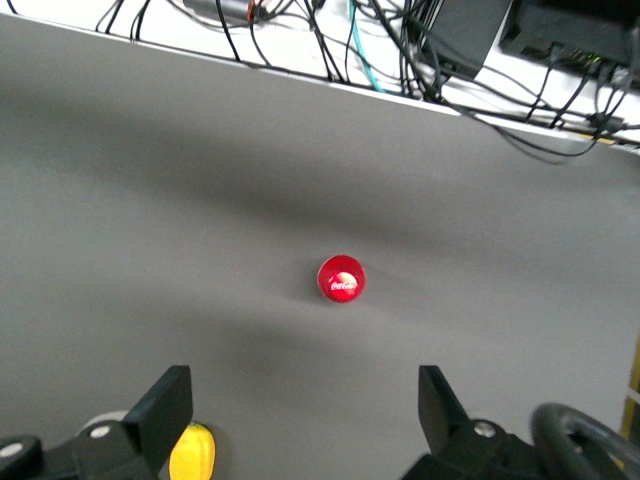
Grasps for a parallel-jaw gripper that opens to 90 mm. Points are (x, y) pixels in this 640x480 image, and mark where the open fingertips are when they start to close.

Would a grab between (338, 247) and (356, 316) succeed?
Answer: Yes

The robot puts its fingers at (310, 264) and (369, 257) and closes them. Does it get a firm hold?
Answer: No

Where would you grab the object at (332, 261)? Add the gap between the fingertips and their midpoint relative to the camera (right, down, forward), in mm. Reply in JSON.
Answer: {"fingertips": [[312, 294], [369, 263]], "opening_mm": 61, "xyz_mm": [15, 36, 361]}

